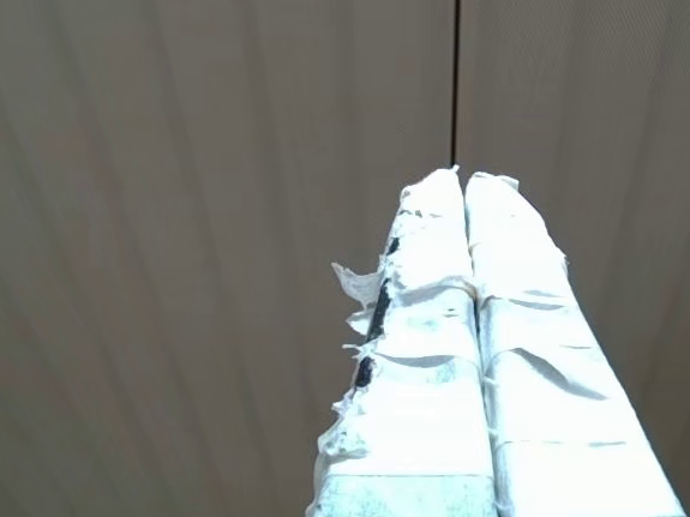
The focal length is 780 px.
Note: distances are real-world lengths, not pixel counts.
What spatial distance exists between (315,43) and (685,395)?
0.40 m

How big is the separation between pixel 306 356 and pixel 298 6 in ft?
0.86

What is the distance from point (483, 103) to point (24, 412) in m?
0.43

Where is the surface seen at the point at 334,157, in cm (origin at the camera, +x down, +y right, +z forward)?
(-5.5, -0.5, 42.5)

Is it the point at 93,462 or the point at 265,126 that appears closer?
the point at 265,126

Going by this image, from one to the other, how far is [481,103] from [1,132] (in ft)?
0.83

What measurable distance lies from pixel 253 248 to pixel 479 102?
16.4 cm

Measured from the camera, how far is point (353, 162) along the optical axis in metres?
0.43

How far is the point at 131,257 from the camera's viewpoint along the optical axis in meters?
0.48

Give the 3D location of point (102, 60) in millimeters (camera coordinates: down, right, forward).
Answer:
(-97, -117, 386)

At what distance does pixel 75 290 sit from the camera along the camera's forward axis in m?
0.51

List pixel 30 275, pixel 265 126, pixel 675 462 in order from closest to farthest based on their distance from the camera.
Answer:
pixel 265 126 < pixel 30 275 < pixel 675 462

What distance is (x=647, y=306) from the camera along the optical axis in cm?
50.6

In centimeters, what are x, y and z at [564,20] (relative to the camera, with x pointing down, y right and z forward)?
(-11.4, 10.5, 36.4)

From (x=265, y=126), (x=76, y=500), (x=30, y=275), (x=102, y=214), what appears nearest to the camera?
(x=265, y=126)

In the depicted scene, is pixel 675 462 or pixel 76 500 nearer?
pixel 675 462

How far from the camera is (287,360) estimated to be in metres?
0.55

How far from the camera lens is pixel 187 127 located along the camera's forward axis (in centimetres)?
41.4

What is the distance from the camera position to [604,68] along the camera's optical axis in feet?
1.25

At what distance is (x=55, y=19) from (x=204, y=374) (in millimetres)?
278

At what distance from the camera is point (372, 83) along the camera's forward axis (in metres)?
0.39

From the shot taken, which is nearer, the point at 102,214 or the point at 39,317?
the point at 102,214

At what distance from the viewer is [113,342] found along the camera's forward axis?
1.780ft
